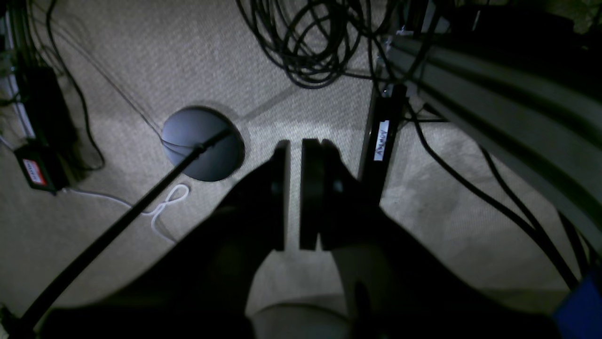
Query: Need depth of the spot at pixel [155, 24] from the camera.
Result: 0.270 meters
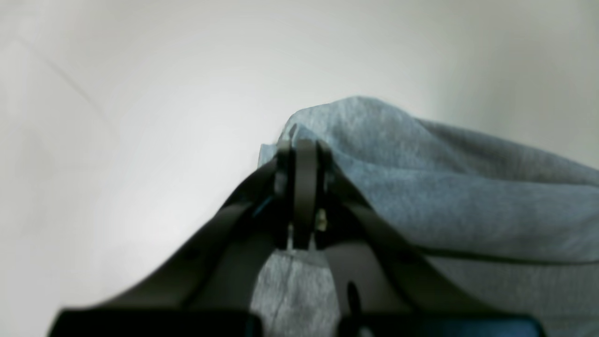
Query: Need depth of the spot at pixel [91, 157] from the camera.
Result: 0.202 meters
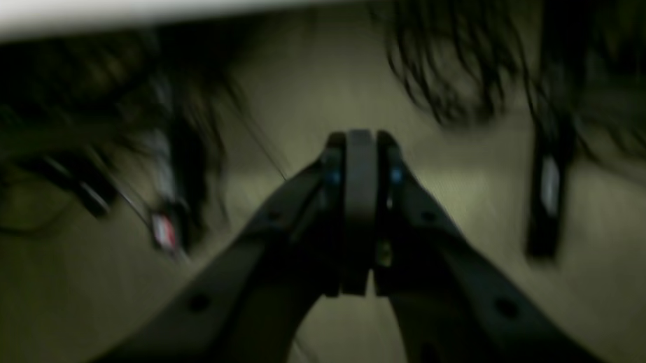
Query: Need depth of the spot at pixel [267, 303] from the camera.
Result: 0.073 meters
